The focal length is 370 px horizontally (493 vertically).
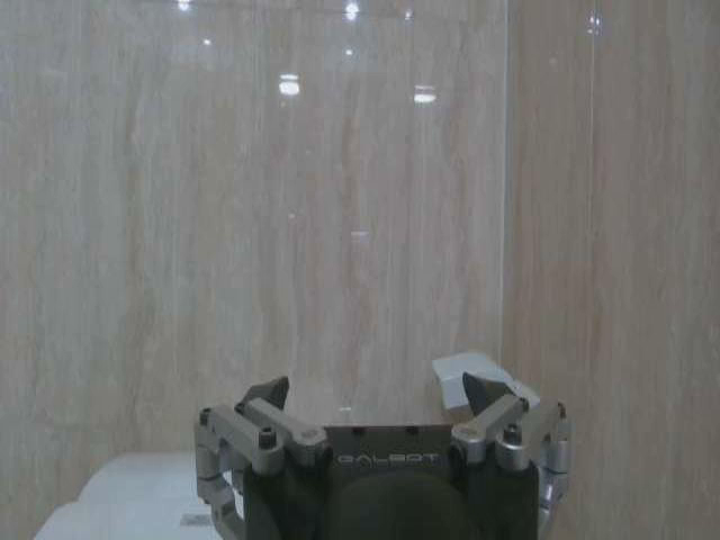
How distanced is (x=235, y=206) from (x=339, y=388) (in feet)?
1.059

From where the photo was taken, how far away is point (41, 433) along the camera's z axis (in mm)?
663

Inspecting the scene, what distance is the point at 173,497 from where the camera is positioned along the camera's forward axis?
48.8cm

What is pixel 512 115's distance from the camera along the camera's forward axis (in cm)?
68.5

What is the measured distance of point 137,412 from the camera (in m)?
0.674

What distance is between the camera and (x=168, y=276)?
67.6 centimetres

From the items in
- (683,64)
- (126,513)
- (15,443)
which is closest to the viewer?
(683,64)

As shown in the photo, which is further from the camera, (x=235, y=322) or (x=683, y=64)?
(x=235, y=322)

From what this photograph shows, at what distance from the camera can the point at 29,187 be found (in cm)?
66.0

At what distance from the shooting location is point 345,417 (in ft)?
2.281

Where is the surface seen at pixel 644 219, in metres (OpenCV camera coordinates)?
(0.293, -0.040, 0.381)

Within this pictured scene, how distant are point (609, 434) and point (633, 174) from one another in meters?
0.224

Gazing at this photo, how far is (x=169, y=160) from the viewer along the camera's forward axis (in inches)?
26.46

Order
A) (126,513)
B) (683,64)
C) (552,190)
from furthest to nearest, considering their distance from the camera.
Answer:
(552,190) → (126,513) → (683,64)

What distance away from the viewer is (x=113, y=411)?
2.203 ft

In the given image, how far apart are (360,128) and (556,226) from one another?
14.30 inches

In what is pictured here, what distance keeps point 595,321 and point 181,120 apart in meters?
0.711

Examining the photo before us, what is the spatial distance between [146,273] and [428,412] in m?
0.565

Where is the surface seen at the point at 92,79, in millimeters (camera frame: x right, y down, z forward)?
(-498, -263, 664)

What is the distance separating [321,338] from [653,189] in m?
0.521

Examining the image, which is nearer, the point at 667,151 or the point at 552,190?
the point at 667,151

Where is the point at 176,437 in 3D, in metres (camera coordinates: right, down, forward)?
(-0.354, 0.233, 0.679)
